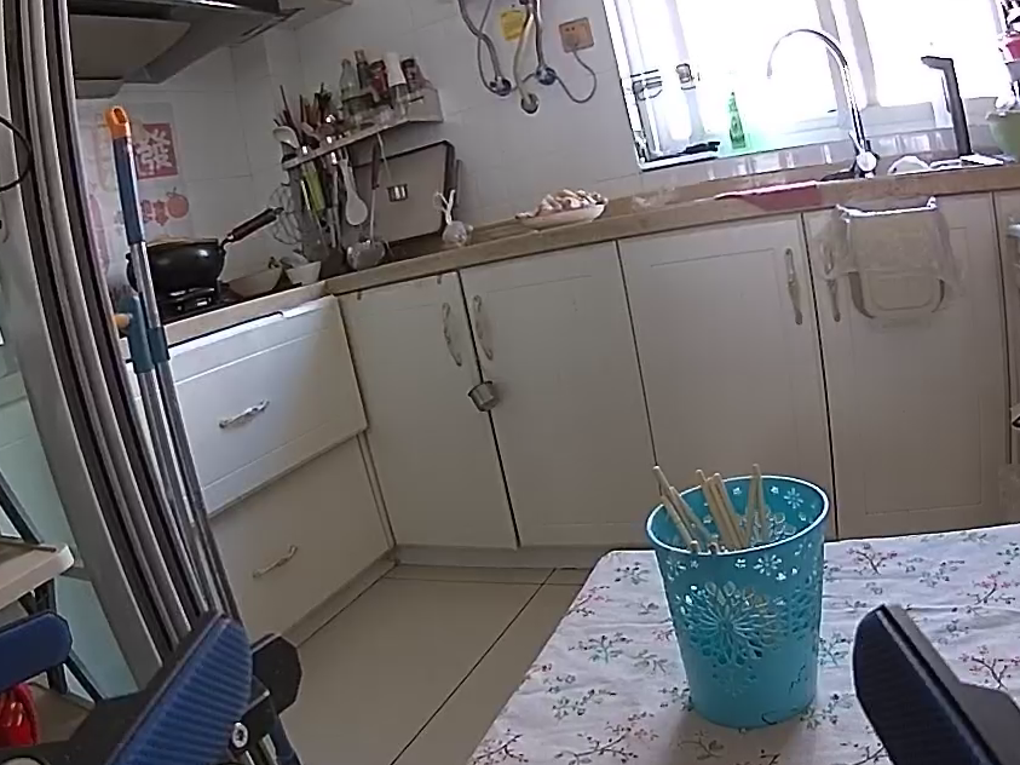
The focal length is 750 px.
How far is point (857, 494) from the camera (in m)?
1.40
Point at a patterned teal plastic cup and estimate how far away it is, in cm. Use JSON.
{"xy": [739, 599], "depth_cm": 46.9}
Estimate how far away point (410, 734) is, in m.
1.23
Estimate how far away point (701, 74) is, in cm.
182.4
